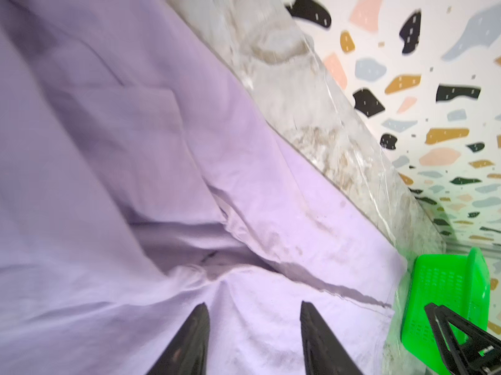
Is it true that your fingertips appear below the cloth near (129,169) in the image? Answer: yes
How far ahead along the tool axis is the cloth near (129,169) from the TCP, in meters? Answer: 0.067 m
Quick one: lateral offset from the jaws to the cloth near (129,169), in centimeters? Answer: left 7.9 cm
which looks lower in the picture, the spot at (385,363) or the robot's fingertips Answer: the spot at (385,363)
